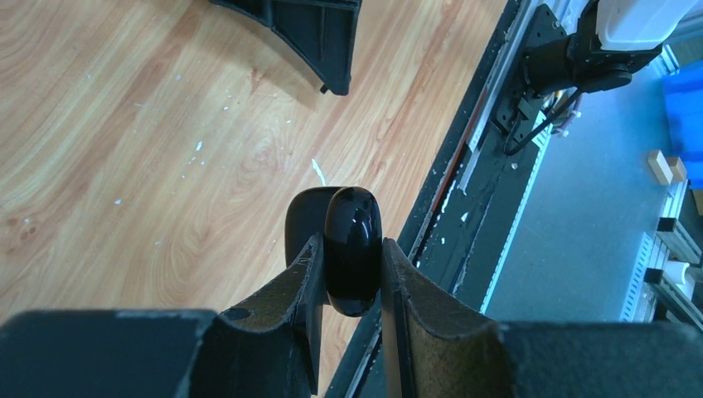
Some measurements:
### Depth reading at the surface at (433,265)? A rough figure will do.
409 millimetres

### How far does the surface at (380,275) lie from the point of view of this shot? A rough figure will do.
138 millimetres

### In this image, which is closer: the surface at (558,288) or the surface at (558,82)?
the surface at (558,82)

